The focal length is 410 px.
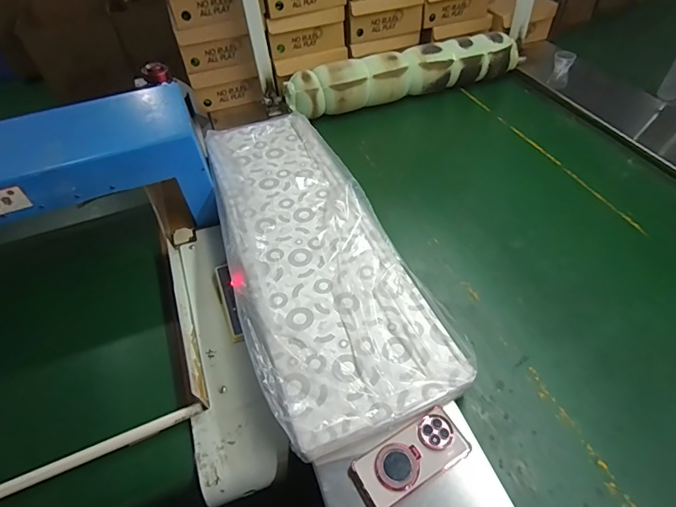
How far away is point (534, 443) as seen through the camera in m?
0.62

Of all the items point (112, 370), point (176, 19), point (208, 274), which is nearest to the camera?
point (112, 370)

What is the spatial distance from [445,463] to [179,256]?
0.72 m

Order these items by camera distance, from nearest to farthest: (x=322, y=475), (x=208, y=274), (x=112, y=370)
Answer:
1. (x=322, y=475)
2. (x=112, y=370)
3. (x=208, y=274)

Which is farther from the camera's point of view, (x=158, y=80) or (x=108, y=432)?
(x=158, y=80)

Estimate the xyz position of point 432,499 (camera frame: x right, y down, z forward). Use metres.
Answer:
(0.128, 0.335, 0.558)

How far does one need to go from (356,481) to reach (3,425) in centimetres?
65.2

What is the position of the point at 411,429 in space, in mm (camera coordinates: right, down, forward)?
(109, 260, 607)

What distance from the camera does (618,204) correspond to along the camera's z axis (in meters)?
1.00

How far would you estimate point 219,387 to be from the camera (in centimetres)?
77.0

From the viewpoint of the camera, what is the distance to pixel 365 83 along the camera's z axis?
1244 millimetres

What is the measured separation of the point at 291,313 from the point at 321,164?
0.44m

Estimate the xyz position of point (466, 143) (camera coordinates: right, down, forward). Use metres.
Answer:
(0.369, -0.314, 1.172)

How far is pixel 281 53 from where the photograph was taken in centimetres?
126.1

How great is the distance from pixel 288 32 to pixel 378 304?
91.1 centimetres

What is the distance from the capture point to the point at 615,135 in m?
1.18

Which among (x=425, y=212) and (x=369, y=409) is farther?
(x=425, y=212)

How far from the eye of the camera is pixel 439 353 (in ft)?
2.20

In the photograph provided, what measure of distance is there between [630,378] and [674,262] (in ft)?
1.06

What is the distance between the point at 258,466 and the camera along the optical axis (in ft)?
2.24

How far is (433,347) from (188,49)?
1050 millimetres

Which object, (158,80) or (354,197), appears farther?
(158,80)

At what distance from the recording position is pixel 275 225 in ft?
2.96
